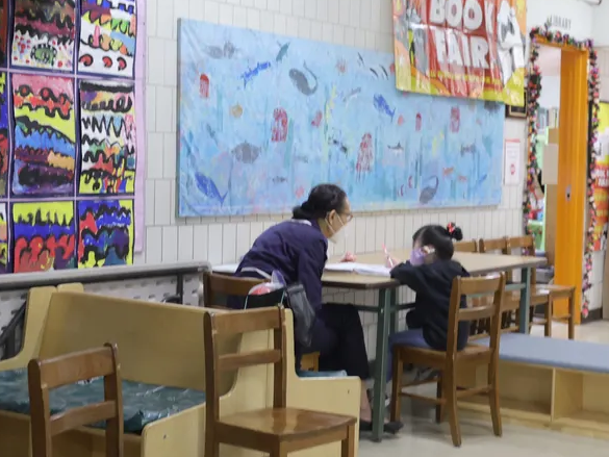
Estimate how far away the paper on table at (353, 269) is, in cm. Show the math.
Edge pixels: (326, 264), (390, 271)
Actual span ≈ 33.6 cm
Apparent span = sqrt((390 - 326)^2 + (271 - 264)^2) = 64 px
Focal length ≈ 1130 px
Distance from the camera = focal length * actual span / apparent span = 1130 * 33.6 / 64 = 593.2 cm
